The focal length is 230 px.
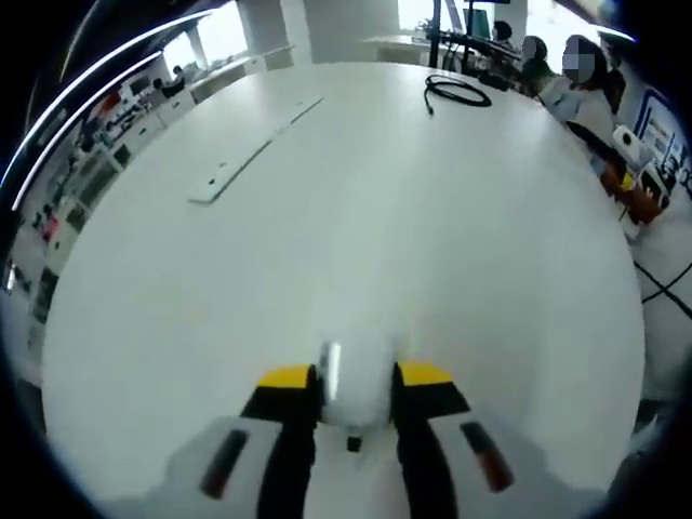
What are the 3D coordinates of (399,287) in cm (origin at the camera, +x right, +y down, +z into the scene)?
(3.4, 2.0, 15.6)

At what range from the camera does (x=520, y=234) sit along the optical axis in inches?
6.63

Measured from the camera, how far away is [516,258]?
156mm

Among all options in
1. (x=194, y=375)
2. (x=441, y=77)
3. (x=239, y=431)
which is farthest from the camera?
(x=441, y=77)

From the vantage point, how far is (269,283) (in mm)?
166

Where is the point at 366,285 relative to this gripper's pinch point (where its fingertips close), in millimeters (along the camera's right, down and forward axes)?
(13, -31, 34)

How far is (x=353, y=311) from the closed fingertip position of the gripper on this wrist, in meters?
0.029

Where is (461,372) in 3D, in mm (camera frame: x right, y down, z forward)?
(71, 73, 120)

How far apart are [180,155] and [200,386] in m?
0.438

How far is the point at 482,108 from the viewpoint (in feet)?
1.051

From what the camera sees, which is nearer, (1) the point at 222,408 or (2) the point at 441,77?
(1) the point at 222,408

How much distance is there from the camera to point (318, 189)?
0.214 m

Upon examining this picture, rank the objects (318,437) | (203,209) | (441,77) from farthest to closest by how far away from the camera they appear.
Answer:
(441,77)
(203,209)
(318,437)

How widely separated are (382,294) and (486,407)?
0.358 ft

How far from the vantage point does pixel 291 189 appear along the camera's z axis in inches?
8.61

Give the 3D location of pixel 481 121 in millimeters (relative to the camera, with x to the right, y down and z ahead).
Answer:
(221, -230, 286)

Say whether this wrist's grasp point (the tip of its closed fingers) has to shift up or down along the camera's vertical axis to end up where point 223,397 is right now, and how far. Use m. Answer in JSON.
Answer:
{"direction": "down", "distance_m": 0.049}

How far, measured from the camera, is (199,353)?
0.139m

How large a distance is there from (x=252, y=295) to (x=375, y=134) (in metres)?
0.240

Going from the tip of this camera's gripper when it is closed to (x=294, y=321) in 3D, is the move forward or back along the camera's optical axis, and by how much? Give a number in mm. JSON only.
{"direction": "forward", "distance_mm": 25}

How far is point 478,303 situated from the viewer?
0.142 m

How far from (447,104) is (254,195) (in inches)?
14.50

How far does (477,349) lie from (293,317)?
0.128 meters

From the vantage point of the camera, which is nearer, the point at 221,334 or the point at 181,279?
the point at 221,334

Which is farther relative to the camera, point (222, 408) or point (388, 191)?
point (388, 191)

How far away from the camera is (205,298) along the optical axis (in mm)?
163

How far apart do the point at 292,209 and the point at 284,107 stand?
0.975 feet
